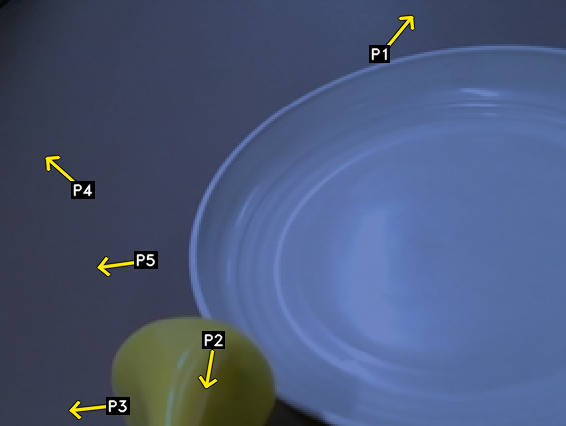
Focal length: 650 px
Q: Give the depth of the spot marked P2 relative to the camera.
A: Approximately 15.0 cm.
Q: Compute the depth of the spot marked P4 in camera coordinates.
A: Around 40.2 cm.
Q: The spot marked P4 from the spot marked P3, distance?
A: Estimated: 19.5 cm.
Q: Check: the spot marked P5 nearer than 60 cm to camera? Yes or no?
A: yes
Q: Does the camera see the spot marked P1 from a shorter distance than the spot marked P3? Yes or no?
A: no
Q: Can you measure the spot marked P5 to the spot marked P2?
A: It's about 18.3 cm.
